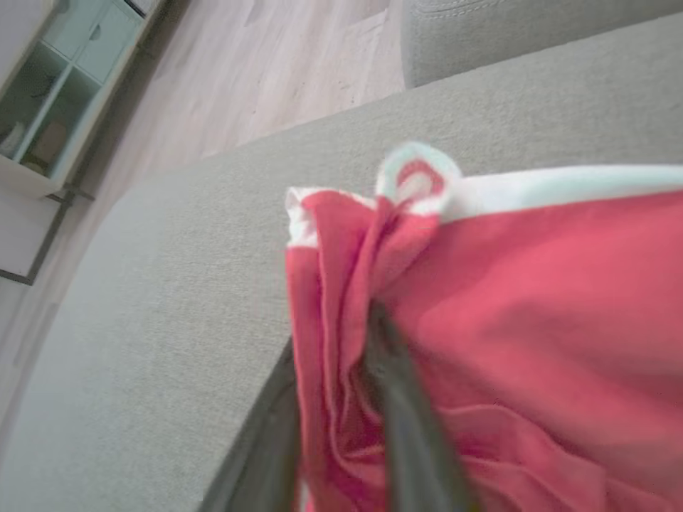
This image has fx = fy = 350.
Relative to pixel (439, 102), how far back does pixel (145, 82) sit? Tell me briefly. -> 181cm, approximately.
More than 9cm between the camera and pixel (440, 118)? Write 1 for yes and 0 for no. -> 1
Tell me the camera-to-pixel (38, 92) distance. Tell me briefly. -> Its depth is about 166cm.
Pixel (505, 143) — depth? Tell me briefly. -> Approximately 17cm.
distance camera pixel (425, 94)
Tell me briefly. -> About 22cm.
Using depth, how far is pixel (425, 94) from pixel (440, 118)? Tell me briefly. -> ~3cm
